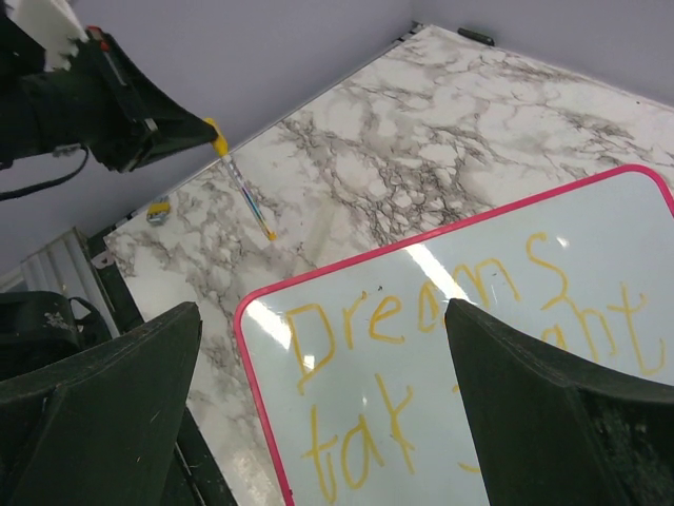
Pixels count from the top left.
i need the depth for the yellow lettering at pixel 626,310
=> ~30.2 centimetres.
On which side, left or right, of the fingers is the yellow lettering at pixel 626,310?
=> Right.
